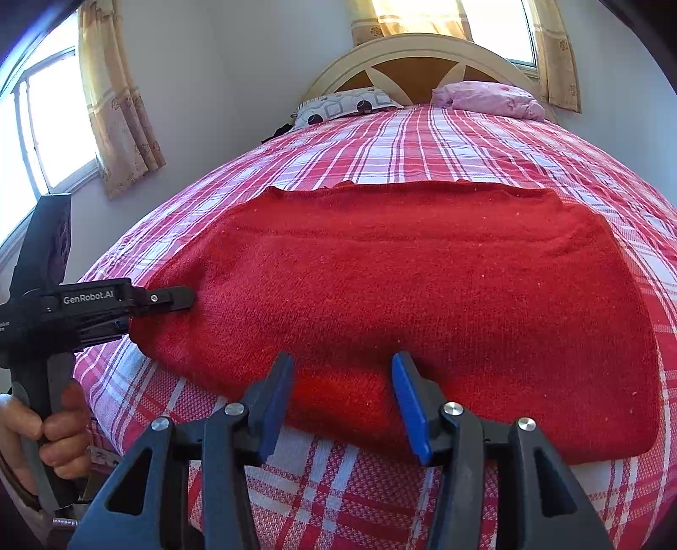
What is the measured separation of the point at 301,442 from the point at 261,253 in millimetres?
149

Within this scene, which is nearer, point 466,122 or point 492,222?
point 492,222

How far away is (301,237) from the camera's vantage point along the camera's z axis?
212mm

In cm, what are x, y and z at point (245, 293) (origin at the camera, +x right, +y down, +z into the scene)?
(-6.7, 0.1, 17.2)

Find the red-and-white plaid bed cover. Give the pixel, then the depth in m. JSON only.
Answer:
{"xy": [423, 140], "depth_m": 0.503}

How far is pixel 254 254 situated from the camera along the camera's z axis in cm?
20.8

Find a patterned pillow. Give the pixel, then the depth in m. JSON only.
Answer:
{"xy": [347, 105], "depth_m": 1.131}

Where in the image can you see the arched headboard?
(415, 55)

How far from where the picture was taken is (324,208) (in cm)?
26.5

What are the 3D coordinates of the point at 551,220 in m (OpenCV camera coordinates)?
(0.181, -0.062, 0.162)

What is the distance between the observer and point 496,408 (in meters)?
0.09

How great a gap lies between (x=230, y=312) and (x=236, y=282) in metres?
0.03

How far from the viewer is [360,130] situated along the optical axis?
2.375ft

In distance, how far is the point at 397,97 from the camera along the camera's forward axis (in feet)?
4.42

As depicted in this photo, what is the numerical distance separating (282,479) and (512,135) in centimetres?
83.2

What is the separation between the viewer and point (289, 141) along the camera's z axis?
0.86m

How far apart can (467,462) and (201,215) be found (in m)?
0.49

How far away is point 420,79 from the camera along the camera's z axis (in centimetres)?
120.3

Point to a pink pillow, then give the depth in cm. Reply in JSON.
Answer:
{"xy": [491, 97], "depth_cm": 84.4}

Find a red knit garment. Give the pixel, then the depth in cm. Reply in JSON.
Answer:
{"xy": [402, 288], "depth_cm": 14.4}

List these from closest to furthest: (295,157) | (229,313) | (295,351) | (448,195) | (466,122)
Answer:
(295,351)
(229,313)
(448,195)
(295,157)
(466,122)

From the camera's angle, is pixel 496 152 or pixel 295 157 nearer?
pixel 496 152
